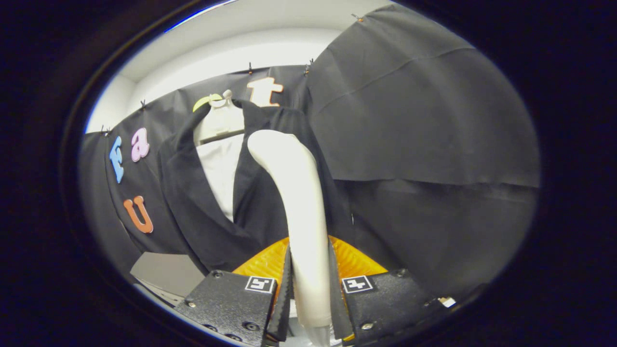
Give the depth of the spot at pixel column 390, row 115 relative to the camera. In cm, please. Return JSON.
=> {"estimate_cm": 40.0}
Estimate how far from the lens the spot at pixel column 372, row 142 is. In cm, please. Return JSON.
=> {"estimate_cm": 49.6}
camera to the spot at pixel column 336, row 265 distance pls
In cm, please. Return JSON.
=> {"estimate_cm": 8.7}
